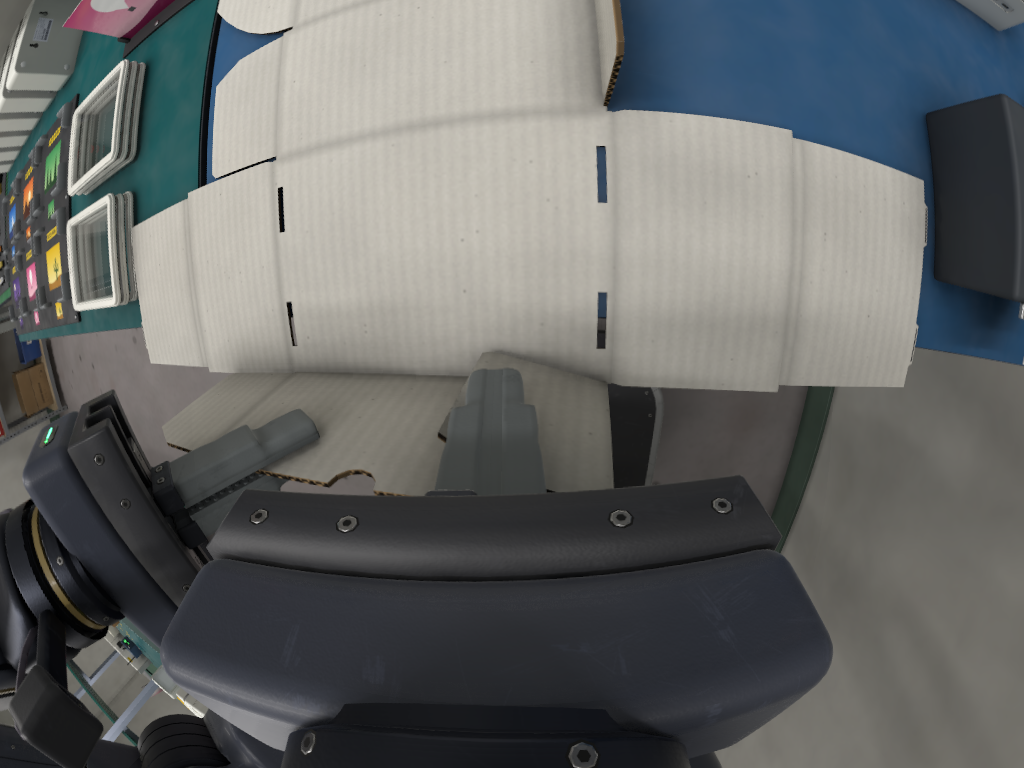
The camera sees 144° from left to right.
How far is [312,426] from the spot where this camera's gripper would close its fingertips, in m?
0.089

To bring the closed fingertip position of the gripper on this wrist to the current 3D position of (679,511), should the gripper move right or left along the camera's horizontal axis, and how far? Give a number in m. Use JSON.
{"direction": "right", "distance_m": 0.037}

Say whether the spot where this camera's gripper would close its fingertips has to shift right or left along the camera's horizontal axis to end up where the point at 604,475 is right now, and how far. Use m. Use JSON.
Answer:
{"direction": "right", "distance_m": 0.041}

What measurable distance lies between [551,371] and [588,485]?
0.269 ft

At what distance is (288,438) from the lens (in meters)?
0.165

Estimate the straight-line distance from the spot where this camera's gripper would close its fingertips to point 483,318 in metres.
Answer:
0.065

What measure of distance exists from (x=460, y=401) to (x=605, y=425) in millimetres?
65

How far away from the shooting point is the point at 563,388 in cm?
19.9

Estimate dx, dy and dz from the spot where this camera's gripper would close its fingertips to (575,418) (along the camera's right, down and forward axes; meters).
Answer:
(0.034, 0.012, 0.014)

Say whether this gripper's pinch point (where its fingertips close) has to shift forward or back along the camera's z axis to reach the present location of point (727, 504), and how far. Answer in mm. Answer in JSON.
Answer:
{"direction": "back", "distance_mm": 95}

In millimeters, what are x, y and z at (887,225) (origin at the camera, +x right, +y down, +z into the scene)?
(214, -91, 150)

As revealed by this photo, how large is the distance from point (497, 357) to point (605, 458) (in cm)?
8.3

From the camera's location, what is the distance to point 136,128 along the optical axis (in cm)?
20.9

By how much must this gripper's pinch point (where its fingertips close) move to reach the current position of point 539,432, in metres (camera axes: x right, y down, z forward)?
(0.017, 0.017, 0.000)

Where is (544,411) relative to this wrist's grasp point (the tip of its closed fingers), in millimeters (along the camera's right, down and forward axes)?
(20, 9, 14)

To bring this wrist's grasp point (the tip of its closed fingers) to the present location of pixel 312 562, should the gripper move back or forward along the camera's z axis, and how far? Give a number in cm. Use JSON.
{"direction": "back", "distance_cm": 10.3}

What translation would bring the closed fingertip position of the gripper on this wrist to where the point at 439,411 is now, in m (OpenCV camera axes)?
(-0.029, 0.011, 0.033)

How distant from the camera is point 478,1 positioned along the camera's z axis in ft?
0.505

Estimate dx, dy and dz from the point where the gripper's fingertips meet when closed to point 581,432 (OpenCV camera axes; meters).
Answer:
(0.035, 0.018, 0.006)

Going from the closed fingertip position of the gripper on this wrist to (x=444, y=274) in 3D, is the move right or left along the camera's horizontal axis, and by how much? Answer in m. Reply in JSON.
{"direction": "left", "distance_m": 0.030}
